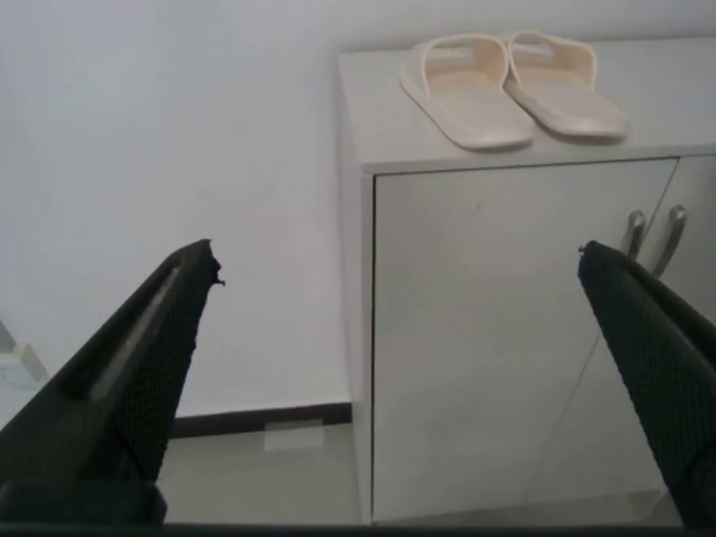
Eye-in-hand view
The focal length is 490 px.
Question: Is it more than 10 inches from the camera to the spot at pixel <366, 197>? Yes or no?
Answer: Yes.

Question: Estimate the distance between the camera and the spot at pixel <576, 140>. (Unit: inches)
Answer: Roughly 16.4 inches from the viewpoint.

Question: Please report the distance between the lens and the spot at pixel <231, 81>. (Unit: inches)
Answer: I'd estimate 25.1 inches.

Question: What is the Euclidean distance between the spot at pixel <572, 391> and the spot at pixel <273, 475> in inches?
Answer: Estimated: 25.8 inches.

Question: Judging from the image, how far is the spot at pixel <464, 57> from the spot at pixel <231, 81> in inches?
Answer: Around 12.3 inches, point to point.

Question: In this picture, how far from the camera is the spot at pixel <572, 391> in inches?
Answer: The spot at pixel <572, 391> sits about 25.0 inches away.

Question: What's the depth to the spot at pixel <276, 507> in inches?
Answer: About 38.2 inches.

